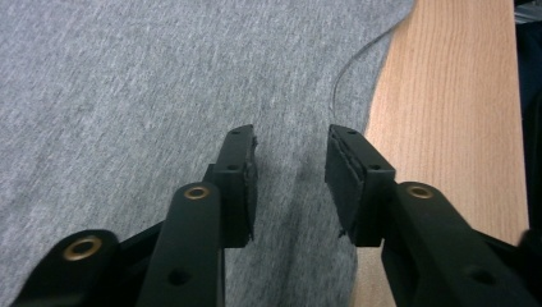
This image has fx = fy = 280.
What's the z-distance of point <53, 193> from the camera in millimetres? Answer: 97
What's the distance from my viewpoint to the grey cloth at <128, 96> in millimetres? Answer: 124
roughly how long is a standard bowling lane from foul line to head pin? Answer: about 18 m (60 ft)
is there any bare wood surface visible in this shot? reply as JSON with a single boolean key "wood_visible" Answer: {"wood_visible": true}
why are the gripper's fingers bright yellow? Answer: They aren't yellow, the gripper's fingers are black.
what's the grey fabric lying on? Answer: a light wooden surface
